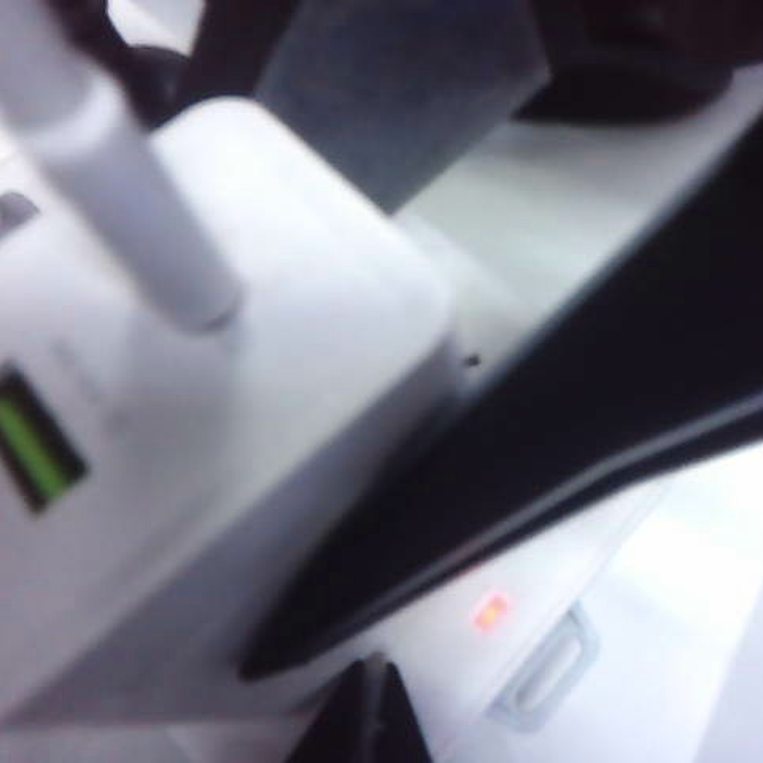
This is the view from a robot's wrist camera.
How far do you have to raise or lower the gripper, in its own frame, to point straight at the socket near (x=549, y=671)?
Down by 3.2 cm.
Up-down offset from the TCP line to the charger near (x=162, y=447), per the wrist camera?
Up by 4.9 cm.
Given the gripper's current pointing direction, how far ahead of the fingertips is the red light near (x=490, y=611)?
2.7 cm.
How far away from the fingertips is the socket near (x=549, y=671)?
5.1 cm.
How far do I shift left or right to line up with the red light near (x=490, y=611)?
Right by 1.7 cm.
